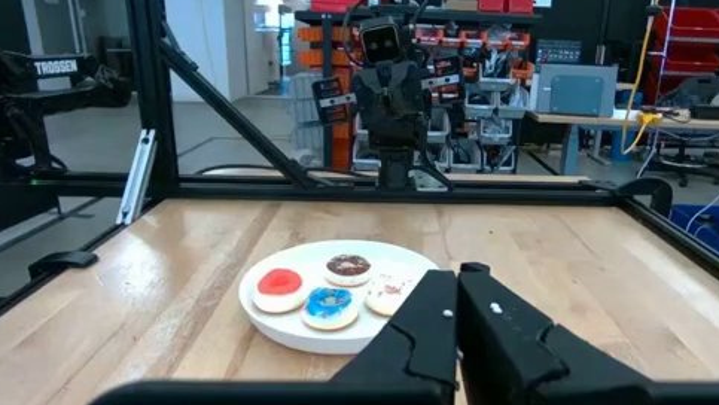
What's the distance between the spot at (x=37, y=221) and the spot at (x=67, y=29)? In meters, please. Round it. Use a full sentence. The vector from the spot at (x=37, y=221) to the spot at (x=67, y=29) has a length of 2.7 m.
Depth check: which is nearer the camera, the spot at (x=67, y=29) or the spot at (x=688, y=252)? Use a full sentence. Of the spot at (x=67, y=29) and the spot at (x=688, y=252), the shallower in depth is the spot at (x=688, y=252).
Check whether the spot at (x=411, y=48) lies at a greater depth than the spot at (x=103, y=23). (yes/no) No.
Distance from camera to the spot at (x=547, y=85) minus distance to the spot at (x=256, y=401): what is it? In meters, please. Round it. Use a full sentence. The front-to-back separation from the spot at (x=256, y=401) back to the spot at (x=547, y=85) is 2.1 m.
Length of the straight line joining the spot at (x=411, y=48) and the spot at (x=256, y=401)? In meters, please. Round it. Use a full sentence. The real-world distance between the spot at (x=411, y=48) and the spot at (x=256, y=401) is approximately 0.6 m.
